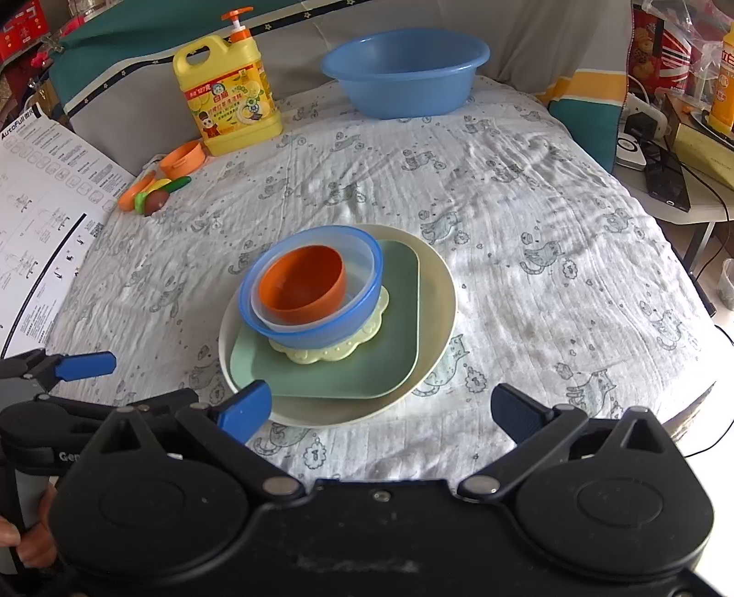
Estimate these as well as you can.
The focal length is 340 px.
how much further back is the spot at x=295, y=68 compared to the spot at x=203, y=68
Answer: 15 cm
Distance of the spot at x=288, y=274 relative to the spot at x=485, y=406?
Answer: 17 cm
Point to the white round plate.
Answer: x=439, y=293
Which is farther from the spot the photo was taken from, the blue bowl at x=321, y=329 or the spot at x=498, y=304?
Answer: The spot at x=498, y=304
